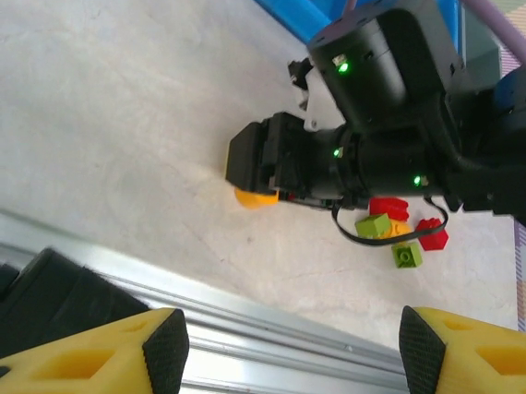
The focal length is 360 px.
<question>Picture-wise, does getting the green brick at x=407, y=254 to the blue bin at x=304, y=16 require moving it down or up?</question>
<answer>Up.</answer>
<question>in this photo, which way does the green brick at x=407, y=254 have to slide to end up at the blue bin at x=304, y=16: right or left?</question>
<answer>Left.</answer>
